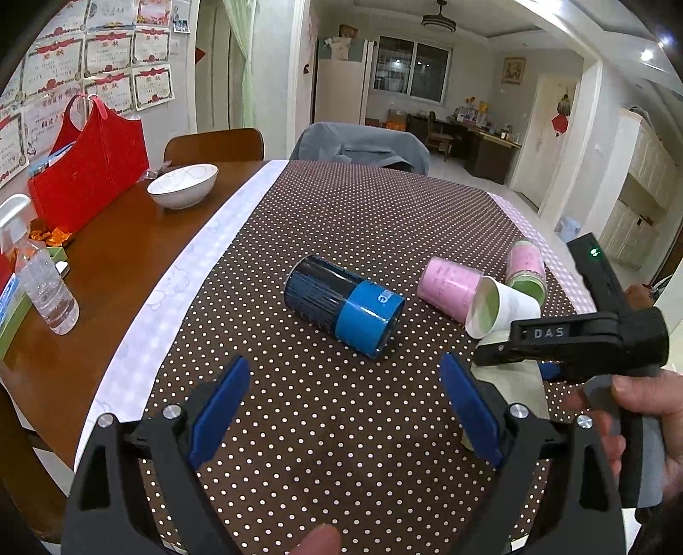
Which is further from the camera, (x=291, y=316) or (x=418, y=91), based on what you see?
(x=418, y=91)

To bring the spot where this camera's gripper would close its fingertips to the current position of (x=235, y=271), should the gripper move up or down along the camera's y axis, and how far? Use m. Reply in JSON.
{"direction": "up", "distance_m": 0.054}

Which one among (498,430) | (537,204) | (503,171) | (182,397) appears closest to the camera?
(498,430)

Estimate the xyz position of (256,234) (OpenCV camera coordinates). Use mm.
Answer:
(-141, -83, 404)

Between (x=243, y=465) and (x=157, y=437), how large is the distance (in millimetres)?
153

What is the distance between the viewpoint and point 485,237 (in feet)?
1.558

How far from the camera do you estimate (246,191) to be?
1.724 feet

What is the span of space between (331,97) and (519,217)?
3443 millimetres

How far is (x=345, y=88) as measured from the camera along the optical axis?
286.7 centimetres

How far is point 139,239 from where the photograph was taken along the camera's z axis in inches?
14.79

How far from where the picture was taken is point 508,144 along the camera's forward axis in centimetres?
289.9

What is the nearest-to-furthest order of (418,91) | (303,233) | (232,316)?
(232,316), (303,233), (418,91)

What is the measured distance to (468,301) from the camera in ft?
0.875

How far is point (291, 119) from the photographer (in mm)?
1943

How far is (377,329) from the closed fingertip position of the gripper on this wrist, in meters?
0.096

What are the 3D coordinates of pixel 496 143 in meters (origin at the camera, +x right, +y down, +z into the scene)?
(2.227, -2.067, 2.930)

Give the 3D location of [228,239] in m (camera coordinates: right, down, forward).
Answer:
(-0.183, -0.074, 0.387)

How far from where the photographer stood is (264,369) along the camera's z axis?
0.237 meters

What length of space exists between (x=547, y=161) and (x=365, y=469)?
4214 mm

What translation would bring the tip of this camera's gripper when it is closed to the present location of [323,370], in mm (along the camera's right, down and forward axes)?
(-19, 47, 113)

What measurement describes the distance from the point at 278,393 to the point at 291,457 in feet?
0.202

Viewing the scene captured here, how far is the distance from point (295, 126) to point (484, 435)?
2.561 metres

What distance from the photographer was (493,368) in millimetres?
180

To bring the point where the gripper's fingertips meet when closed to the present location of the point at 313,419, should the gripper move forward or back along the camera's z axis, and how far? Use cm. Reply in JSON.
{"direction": "forward", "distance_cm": 7.5}

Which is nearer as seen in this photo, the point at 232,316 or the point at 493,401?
the point at 493,401

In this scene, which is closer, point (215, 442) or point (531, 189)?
point (215, 442)

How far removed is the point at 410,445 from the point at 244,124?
2.414m
